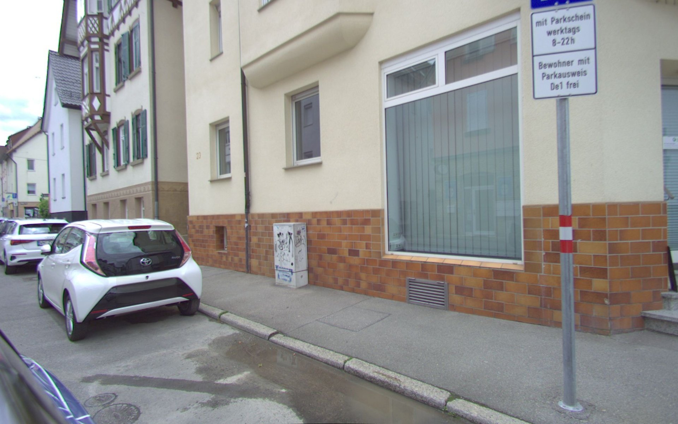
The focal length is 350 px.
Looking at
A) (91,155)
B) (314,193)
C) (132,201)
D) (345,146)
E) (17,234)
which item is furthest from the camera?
(91,155)

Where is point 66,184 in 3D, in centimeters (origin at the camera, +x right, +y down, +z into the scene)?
(-1608, -152, 2117)

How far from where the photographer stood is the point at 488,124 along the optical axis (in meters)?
4.62

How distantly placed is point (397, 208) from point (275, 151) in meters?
2.92

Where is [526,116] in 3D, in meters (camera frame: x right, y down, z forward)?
(2.20, -1.04, 4.02)

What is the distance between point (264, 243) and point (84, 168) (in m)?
19.1

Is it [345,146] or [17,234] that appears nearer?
[345,146]

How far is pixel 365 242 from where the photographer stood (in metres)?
5.58

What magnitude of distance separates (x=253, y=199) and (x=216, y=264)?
2.24 m

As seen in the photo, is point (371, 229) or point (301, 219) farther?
point (301, 219)

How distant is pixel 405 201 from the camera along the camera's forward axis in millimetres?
5623

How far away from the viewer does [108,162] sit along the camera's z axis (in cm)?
1595

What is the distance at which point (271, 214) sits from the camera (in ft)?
23.7

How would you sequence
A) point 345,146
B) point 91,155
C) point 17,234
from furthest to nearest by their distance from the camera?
point 91,155
point 17,234
point 345,146

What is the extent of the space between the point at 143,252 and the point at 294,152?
346 cm

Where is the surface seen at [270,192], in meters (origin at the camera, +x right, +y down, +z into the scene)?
(-1.32, -0.37, 7.33)

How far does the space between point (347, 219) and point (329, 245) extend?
1.92ft

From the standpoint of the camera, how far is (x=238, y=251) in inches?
320

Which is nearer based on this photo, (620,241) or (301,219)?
(620,241)

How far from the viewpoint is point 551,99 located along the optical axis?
12.5ft

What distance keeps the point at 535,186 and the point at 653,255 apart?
1.26m

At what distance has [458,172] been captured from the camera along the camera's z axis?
497 cm

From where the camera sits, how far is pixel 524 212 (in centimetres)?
420
